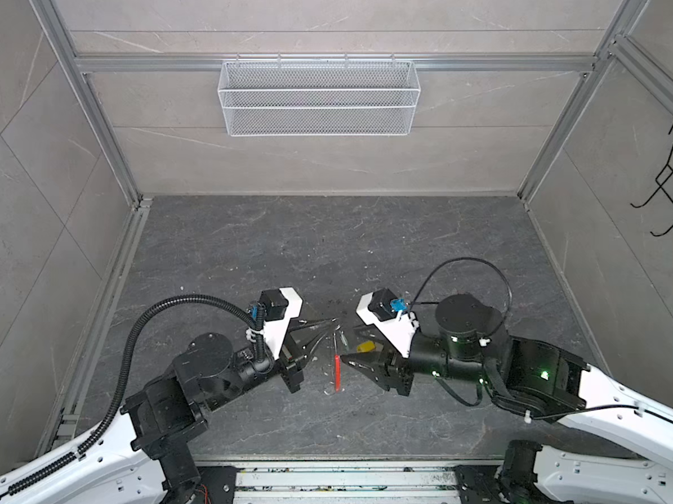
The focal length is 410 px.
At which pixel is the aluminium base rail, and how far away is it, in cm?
(266, 490), 76.2 cm
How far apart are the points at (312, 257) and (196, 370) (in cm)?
64.1
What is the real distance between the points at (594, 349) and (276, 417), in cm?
76.7
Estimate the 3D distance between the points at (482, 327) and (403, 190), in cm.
84.9
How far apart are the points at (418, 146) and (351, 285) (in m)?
0.430
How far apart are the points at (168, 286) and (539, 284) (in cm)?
94.1
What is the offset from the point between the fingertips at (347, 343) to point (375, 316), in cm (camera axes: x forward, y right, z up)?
-9.4, 2.8, 6.0
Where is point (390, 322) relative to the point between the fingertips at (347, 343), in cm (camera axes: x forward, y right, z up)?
-10.5, 4.5, 5.6
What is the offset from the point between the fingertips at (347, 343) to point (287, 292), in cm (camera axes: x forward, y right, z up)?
-9.2, -8.6, 9.1
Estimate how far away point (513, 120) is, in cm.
107.6
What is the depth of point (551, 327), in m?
0.964
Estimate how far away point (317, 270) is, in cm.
106.1
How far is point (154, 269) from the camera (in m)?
1.066
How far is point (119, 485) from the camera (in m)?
0.589
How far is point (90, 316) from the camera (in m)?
1.036
